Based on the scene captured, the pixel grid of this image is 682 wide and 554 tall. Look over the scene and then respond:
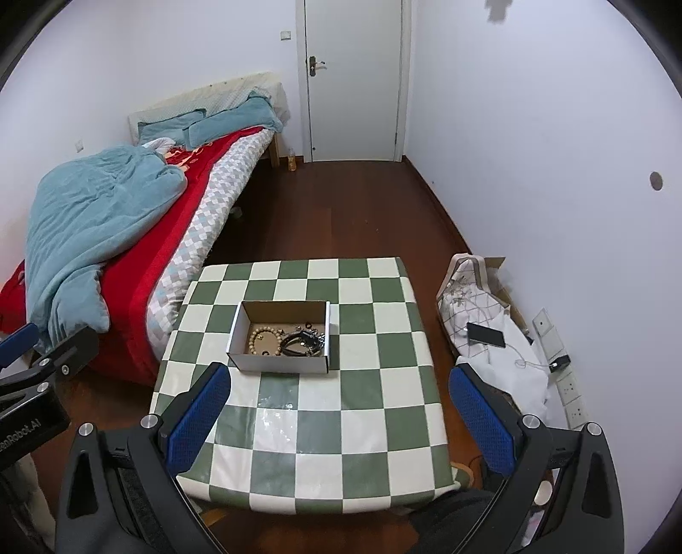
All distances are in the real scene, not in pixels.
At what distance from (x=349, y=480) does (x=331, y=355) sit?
0.778 feet

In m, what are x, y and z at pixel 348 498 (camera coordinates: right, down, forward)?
(0.013, 0.324, 0.312)

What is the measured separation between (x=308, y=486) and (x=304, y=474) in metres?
0.022

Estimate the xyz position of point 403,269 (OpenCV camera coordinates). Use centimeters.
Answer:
(15.9, -4.9, 64.4)

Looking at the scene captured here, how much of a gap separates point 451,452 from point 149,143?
2.560 m

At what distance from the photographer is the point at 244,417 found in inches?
15.81

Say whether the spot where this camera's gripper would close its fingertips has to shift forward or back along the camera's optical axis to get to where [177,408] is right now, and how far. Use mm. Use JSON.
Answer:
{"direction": "back", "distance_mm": 56}

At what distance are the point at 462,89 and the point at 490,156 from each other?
18.98 inches

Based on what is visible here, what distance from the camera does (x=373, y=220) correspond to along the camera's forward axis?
1565 millimetres

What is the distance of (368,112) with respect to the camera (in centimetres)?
188.9

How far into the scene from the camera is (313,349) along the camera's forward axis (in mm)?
487

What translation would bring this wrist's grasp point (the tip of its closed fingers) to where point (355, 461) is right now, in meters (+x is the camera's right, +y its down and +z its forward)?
(0.024, 0.238, 0.227)

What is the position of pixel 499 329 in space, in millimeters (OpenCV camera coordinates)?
(564, 141, 795)

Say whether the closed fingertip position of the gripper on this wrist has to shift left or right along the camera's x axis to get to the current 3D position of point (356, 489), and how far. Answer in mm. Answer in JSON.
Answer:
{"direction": "right", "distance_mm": 26}

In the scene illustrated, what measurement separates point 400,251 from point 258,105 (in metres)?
1.567

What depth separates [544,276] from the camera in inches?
27.65

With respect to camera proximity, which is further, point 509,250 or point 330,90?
point 330,90

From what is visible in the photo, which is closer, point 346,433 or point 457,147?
point 346,433

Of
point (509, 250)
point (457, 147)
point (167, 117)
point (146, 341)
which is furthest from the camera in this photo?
point (167, 117)

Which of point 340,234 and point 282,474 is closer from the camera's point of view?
point 282,474

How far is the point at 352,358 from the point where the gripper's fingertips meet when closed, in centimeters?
37.0

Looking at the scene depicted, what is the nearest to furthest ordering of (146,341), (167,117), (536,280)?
(146,341) < (536,280) < (167,117)

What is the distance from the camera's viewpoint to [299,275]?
635 millimetres

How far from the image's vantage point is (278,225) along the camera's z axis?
1.533 m

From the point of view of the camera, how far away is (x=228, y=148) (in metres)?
1.288

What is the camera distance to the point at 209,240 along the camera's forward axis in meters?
0.795

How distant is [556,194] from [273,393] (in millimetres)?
971
